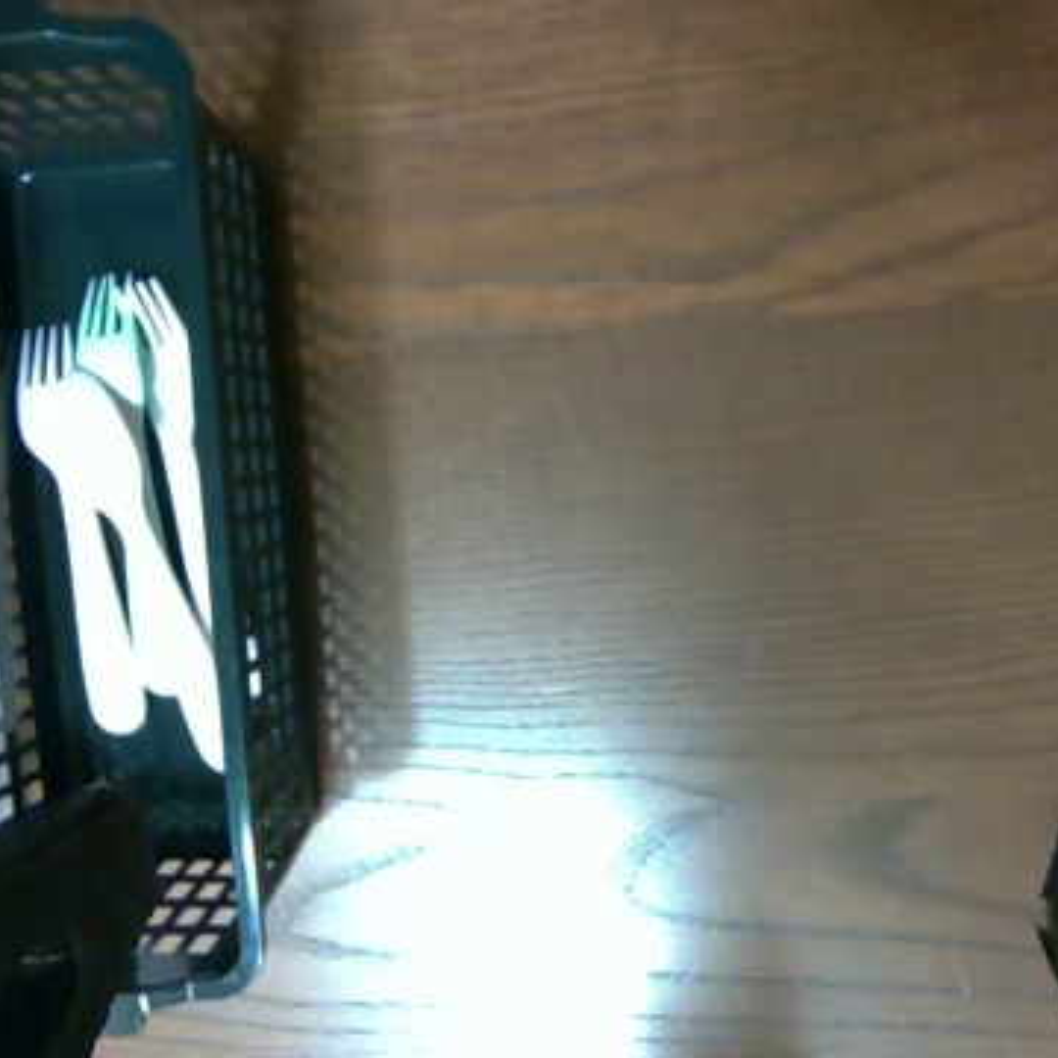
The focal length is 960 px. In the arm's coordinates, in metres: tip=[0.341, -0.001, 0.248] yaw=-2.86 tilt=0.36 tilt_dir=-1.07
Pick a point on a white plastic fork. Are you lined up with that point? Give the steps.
White plastic fork: at (119, 706)
Where the gripper would land: (652, 568)
Offset right in the picture ≈ -0.205 m
Offset up in the picture ≈ -0.057 m
Picture right, in the arm's axes = (cos(yaw), sin(yaw)) = (cos(-2.86), sin(-2.86)) = (-0.961, -0.278)
Picture up, in the arm's axes = (-sin(yaw), cos(yaw)) = (0.278, -0.961)
Move = offset right × picture right + offset up × picture up = -0.205 × (-0.961, -0.278) + (-0.057) × (0.278, -0.961) = (0.181, 0.112) m
Target = tip + move = (0.341, -0.001) + (0.181, 0.112) = (0.522, 0.111) m
Length of the move = √(0.181² + 0.112²) = 0.213 m
Lined up (within 0.02 m)? 0.213 ≥ 0.02, so no
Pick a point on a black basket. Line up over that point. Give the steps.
Black basket: at (7, 157)
Where the gripper would land: (652, 568)
Offset right in the picture ≈ -0.232 m
Offset up in the picture ≈ 0.147 m
Picture right, in the arm's axes = (cos(yaw), sin(yaw)) = (cos(-2.86), sin(-2.86)) = (-0.961, -0.278)
Picture up, in the arm's axes = (-sin(yaw), cos(yaw)) = (0.278, -0.961)
Move = offset right × picture right + offset up × picture up = -0.232 × (-0.961, -0.278) + 0.147 × (0.278, -0.961) = (0.264, -0.077) m
Target = tip + move = (0.341, -0.001) + (0.264, -0.077) = (0.605, -0.078) m
Length of the move = √(0.264² + (-0.077)²) = 0.275 m
Lined up before moving (within 0.02 m)? 0.275 ≥ 0.02, so no
